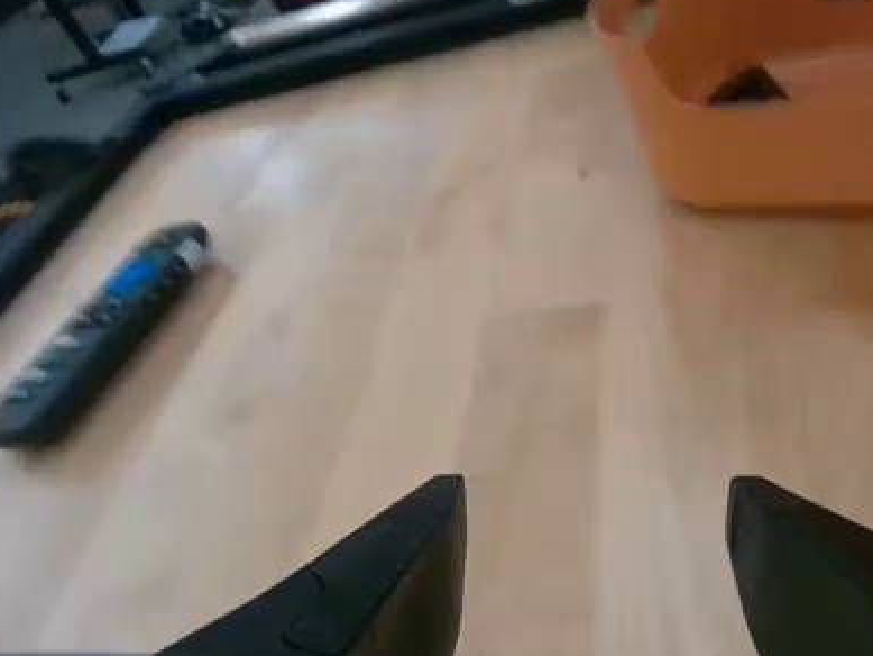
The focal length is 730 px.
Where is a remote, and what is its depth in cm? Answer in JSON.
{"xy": [43, 403], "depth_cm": 29.6}
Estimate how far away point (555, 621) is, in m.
0.191
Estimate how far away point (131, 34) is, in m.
3.289
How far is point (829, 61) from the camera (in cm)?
32.3
